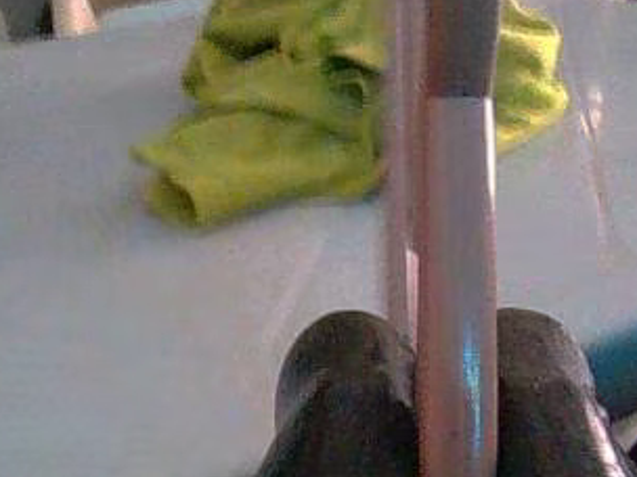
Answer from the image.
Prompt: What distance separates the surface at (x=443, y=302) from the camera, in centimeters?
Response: approx. 7.0 cm

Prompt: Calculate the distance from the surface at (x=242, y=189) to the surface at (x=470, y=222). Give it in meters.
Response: approx. 0.322 m

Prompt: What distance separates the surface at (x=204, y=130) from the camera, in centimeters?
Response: approx. 41.2 cm

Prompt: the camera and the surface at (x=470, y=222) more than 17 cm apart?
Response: nope

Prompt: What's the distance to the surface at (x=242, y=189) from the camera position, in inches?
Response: approx. 15.4 in

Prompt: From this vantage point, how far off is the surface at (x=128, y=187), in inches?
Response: approx. 17.9 in

